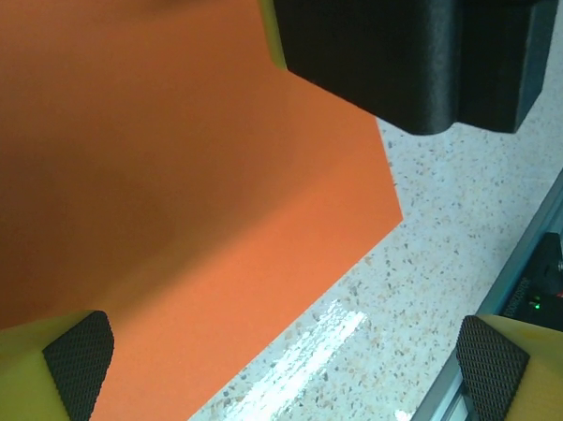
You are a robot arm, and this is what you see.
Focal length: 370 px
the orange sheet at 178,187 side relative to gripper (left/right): left
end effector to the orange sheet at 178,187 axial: 1.6 inches
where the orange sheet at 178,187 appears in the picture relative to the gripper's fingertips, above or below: above
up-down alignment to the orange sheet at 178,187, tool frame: up by 0.8 inches
